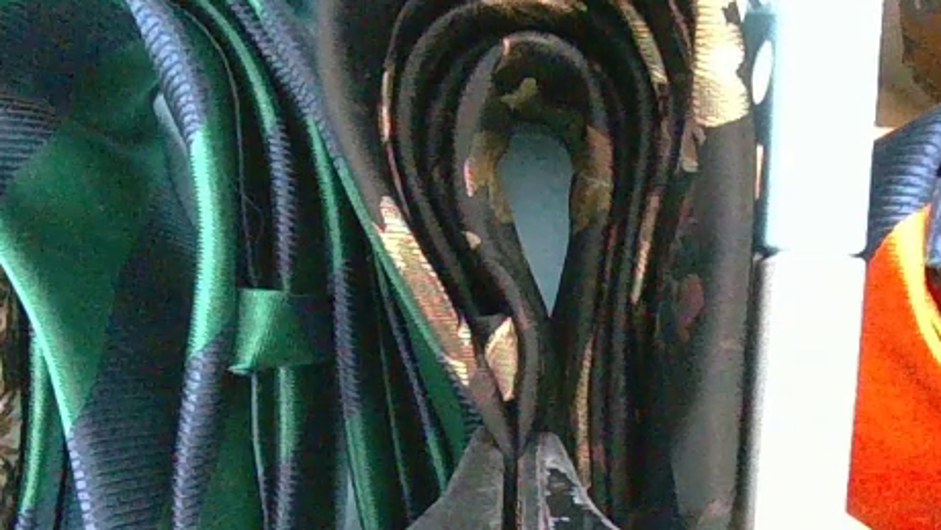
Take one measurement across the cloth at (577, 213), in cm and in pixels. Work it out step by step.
Real size: about 5.4 cm
Edge pixels: (369, 222), (751, 207)
Size in pixels = sqrt((751 - 369)^2 + (222 - 207)^2) = 382 px
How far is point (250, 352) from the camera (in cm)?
14.2
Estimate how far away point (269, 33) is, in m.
0.142
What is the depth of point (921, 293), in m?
0.116
